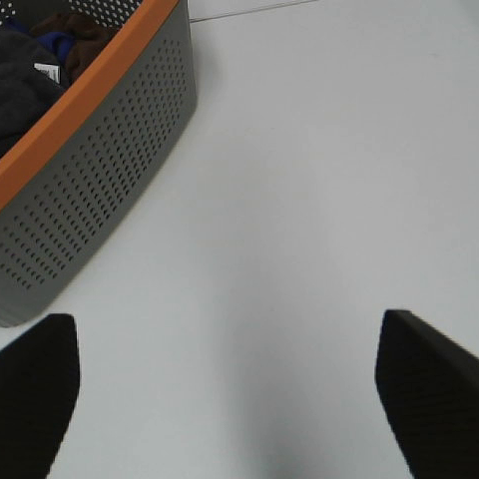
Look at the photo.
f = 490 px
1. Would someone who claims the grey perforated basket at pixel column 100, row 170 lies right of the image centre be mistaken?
yes
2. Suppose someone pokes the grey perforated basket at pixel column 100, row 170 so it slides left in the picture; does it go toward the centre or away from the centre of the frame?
away from the centre
